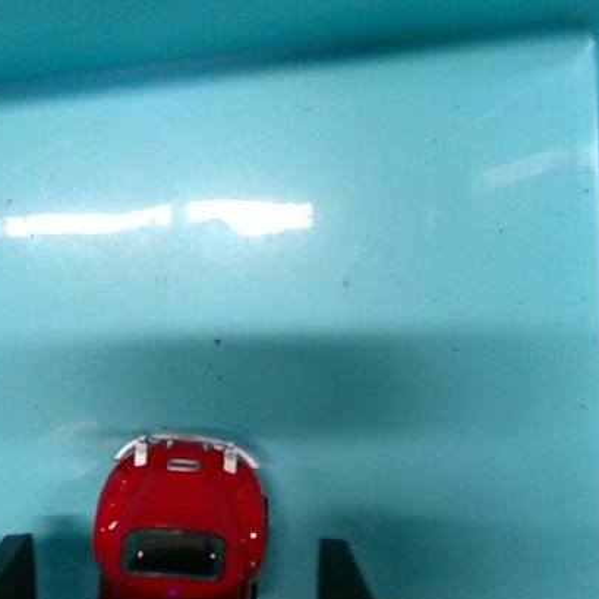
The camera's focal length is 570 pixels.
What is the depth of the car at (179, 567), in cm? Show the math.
Actual span ≈ 4.1 cm
Edge pixels: (99, 567), (261, 569)
Span in pixels = √((261 − 99)² + (569 − 567)²) = 162 px
Distance from the camera = focal length × actual span ÷ span in pixels = 570 × 4.1 ÷ 162 = 14.4 cm
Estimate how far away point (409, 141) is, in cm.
15.6
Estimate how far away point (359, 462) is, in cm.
16.5
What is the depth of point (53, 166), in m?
0.159
